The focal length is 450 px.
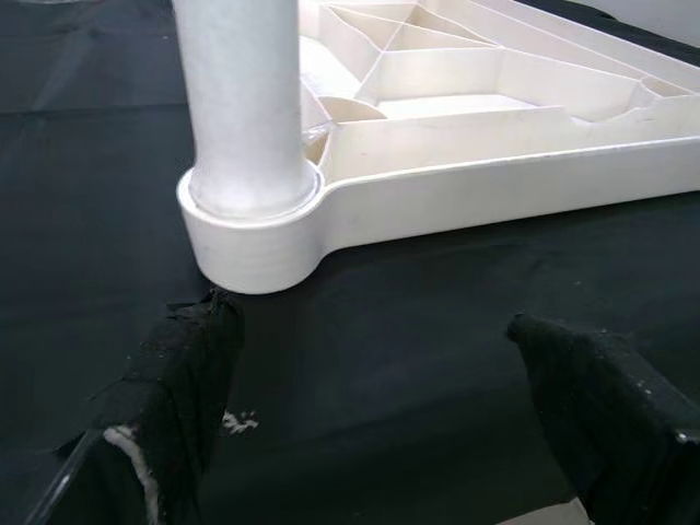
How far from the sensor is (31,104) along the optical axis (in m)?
0.33

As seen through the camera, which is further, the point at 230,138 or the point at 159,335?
the point at 230,138

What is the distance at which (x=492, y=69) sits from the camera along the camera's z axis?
0.36m

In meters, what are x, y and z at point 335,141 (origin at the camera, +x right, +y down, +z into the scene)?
(-0.009, -0.063, 0.233)

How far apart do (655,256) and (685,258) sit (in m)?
0.02

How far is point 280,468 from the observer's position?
14.9 centimetres

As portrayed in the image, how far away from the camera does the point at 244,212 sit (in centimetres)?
17.6

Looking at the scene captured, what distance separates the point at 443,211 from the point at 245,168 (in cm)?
10.2

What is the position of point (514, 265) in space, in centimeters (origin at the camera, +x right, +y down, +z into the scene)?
(8.2, 0.2, 22.3)

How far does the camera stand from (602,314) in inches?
8.06

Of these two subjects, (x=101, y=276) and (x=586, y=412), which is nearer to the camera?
(x=586, y=412)

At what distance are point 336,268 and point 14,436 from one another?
0.441 ft

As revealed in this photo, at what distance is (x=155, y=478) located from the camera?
0.06 metres

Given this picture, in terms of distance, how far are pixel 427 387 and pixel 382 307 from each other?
41mm

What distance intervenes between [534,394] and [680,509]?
0.116 ft

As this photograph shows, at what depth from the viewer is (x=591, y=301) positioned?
0.687 ft

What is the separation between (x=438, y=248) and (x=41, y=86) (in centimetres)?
35.0

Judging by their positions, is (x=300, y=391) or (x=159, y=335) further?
(x=300, y=391)

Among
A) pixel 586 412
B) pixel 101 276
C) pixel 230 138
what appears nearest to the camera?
pixel 586 412

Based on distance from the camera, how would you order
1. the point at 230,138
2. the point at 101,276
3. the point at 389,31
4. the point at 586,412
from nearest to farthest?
1. the point at 586,412
2. the point at 230,138
3. the point at 101,276
4. the point at 389,31

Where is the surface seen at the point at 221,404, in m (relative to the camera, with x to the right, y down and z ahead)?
(-0.026, 0.028, 0.088)

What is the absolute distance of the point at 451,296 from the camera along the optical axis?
205mm

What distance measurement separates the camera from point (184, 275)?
0.20 m
